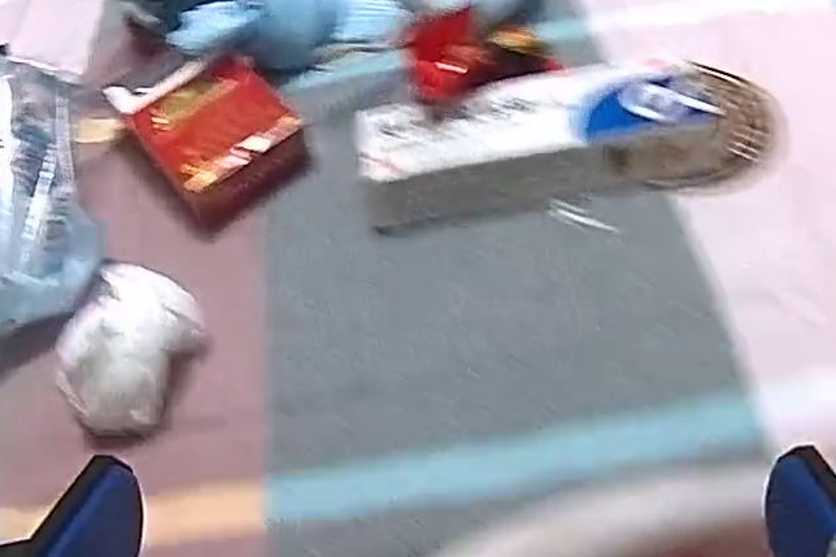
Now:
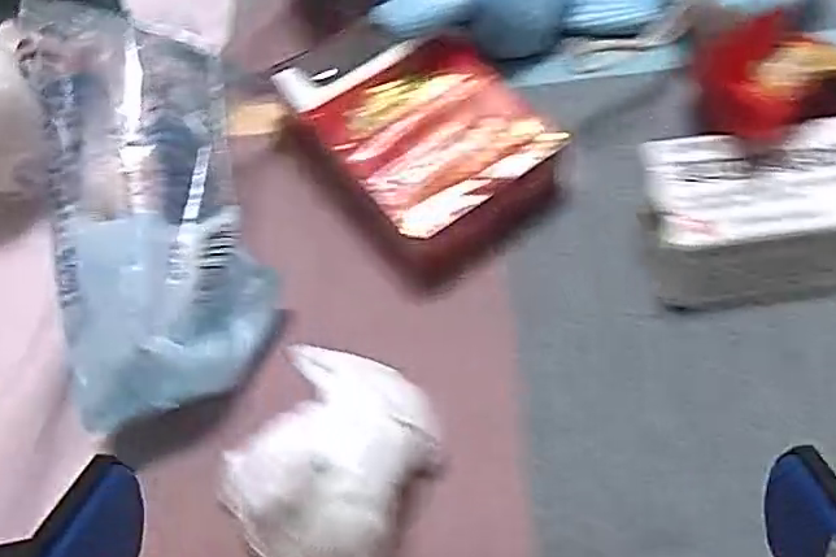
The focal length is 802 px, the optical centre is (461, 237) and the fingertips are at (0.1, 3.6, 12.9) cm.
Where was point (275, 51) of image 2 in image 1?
[113, 75]
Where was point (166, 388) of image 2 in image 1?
[22, 309]
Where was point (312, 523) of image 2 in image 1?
[103, 374]
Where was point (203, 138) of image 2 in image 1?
[51, 136]
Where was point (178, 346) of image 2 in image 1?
[30, 277]
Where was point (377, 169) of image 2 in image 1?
[171, 150]
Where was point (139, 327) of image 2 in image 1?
[3, 265]
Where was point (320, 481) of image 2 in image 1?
[108, 343]
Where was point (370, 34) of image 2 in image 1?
[176, 57]
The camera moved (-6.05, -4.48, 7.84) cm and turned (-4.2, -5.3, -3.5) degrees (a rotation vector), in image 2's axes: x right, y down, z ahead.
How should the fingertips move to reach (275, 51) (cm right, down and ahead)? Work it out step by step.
Match in image 1: (113, 75)
Lens distortion: too large to triangulate
Estimated depth: about 30.6 cm
Right of the camera: about -7.4 cm
Down from the camera: about -7.4 cm
Offset = (right, down, depth) - fingertips = (-7.4, -7.4, 30.6) - (0.1, 3.6, 12.9) = (-7.5, -11.0, 17.7) cm
Is that point where the fingertips would close? no
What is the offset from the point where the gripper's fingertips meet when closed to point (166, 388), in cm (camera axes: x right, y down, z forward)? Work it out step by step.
Match in image 1: (22, 309)
Lens distortion: large, but it has little effect on this depth
Corrected for the turn = (22, 309) rotated by (4.2, 5.3, 3.5) degrees = (113, 225)
Disparity in y = 225 - 388 = -163 px
Pixels from centre = 225 - 237 = -12 px
Depth = (focal length * move down - pixels from centre * move ahead) / disparity = (802 * (-4.48) - (-12) * 7.84) / (-163) = (-3592.96 - (-94.08)) / (-163) = -3498.88 / (-163) = 21.5 cm
Right of the camera: about -8.4 cm
Down from the camera: about 4.3 cm
Offset = (right, down, depth) - fingertips = (-8.4, 4.3, 21.5) - (0.1, 3.6, 12.9) = (-8.5, 0.7, 8.6) cm
Is that point where the fingertips would close? no
